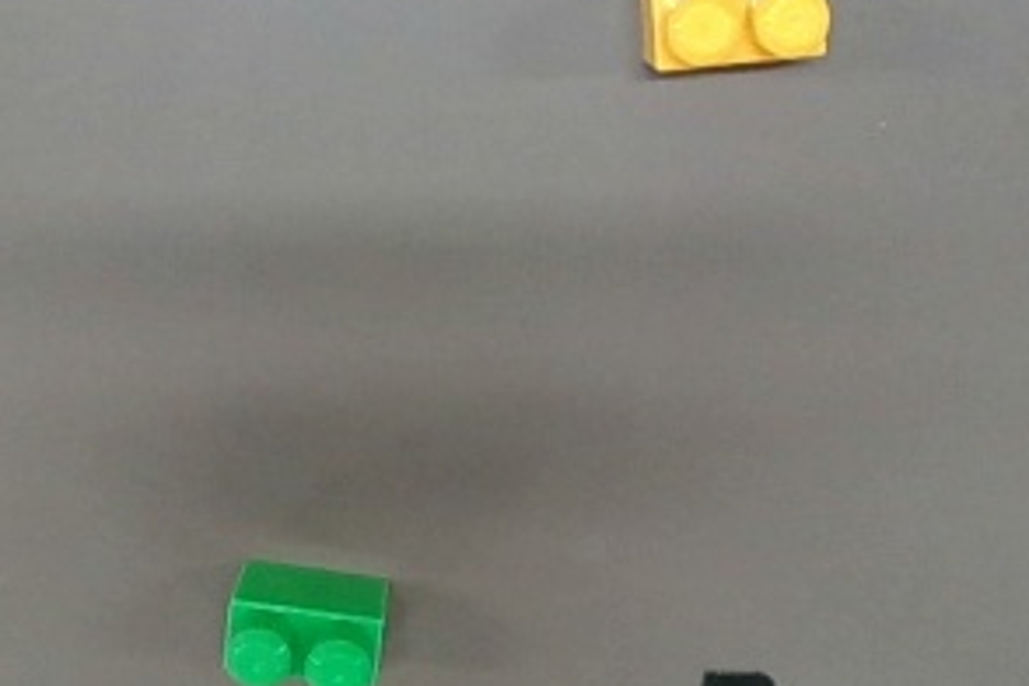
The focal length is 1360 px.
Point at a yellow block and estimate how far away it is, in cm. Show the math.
Position in the image: (712, 22)
Edges: (647, 30), (828, 15)
Span in the image = √((828 − 647)² + (30 − 15)²) = 182 px
Real span ≈ 6.3 cm
Distance = focal length × real span / span in the image = 1360 × 6.3 / 182 = 47.1 cm
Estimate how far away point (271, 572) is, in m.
0.573
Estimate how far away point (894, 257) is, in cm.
54.4
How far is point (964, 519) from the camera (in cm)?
56.4
